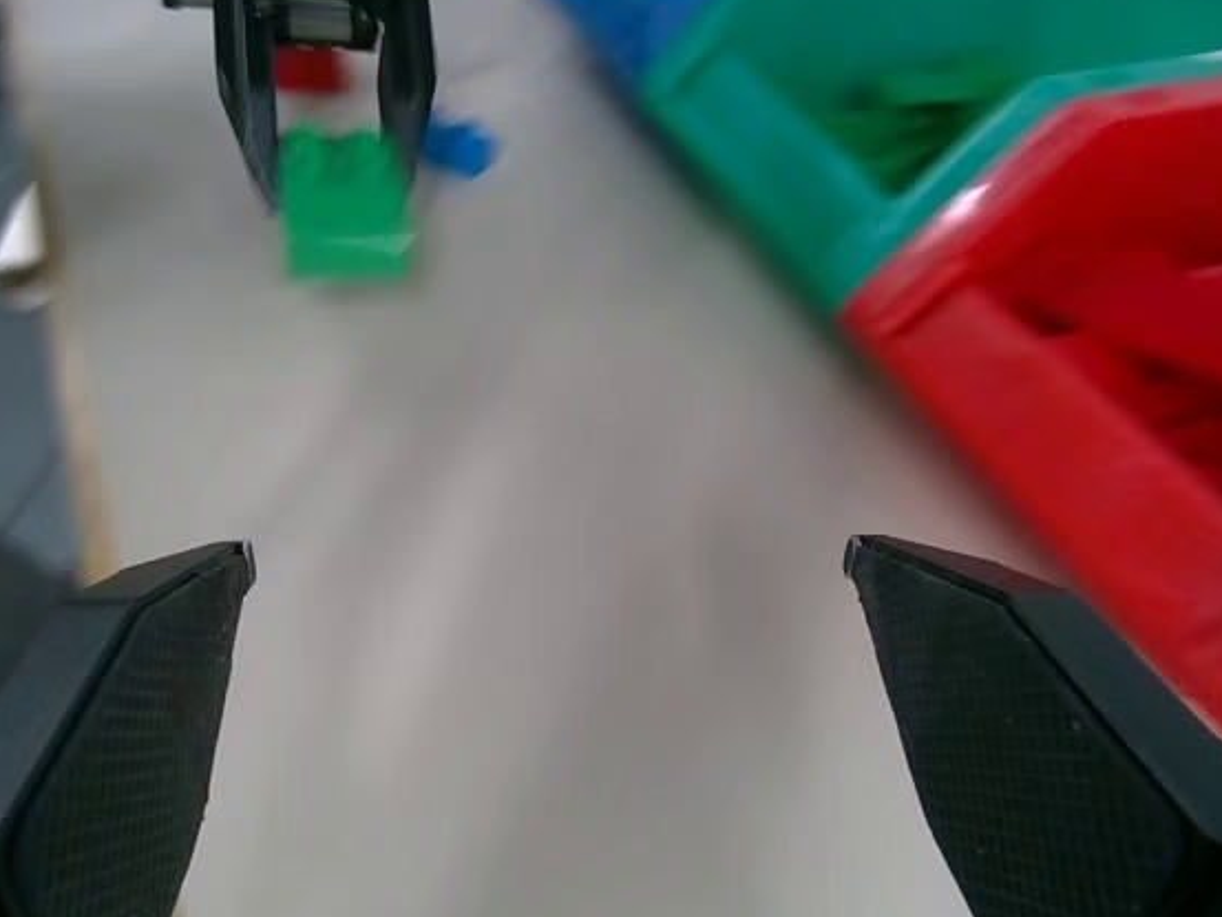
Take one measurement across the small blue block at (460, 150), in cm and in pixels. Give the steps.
Real size ~ 1.9 cm
Endpoints: (455, 174), (467, 120)
Size in the image = sqrt((467 - 455)**2 + (174 - 120)**2) = 55 px
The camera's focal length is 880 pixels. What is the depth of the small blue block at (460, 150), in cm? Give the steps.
Depth = focal length * real size / size in the image = 880 * 1.9 / 55 = 30.4 cm
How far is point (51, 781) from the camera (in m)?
0.058
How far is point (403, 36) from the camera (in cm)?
26.0
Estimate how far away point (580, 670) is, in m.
0.179
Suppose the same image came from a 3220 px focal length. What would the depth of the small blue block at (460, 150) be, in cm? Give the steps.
Depth = focal length * real size / size in the image = 3220 * 1.9 / 55 = 111.2 cm
